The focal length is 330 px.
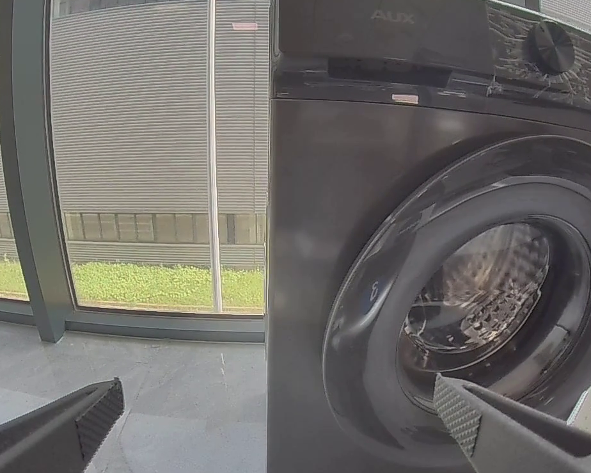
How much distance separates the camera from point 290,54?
263 mm

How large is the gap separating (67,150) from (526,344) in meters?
1.26

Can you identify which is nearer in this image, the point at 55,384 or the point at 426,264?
the point at 426,264

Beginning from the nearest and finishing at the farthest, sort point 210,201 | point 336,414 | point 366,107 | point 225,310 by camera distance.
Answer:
1. point 366,107
2. point 336,414
3. point 210,201
4. point 225,310

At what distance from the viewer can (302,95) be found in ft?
0.93

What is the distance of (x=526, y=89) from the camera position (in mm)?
286

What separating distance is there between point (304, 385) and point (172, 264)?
0.79 m

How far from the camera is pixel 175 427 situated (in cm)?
72.4

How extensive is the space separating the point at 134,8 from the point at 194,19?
0.19 m

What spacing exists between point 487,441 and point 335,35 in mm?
297

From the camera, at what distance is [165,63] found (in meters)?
0.85

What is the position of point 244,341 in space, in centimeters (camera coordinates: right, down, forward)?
(-16.7, 35.1, 107.7)

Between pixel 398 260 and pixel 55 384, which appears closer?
pixel 398 260

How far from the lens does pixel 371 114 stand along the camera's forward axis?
292mm

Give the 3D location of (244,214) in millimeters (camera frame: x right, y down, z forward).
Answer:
(-158, -67, 1010)

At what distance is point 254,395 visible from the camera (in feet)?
2.79

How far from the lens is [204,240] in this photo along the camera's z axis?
3.378 feet

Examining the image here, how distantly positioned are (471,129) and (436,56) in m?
0.08

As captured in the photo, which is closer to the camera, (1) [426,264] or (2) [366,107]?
(2) [366,107]

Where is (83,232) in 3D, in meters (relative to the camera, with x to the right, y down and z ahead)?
(-0.712, -0.007, 0.990)

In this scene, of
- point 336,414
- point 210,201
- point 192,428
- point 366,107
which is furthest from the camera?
point 210,201

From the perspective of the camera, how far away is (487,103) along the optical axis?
11.51 inches

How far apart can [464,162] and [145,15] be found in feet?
3.17
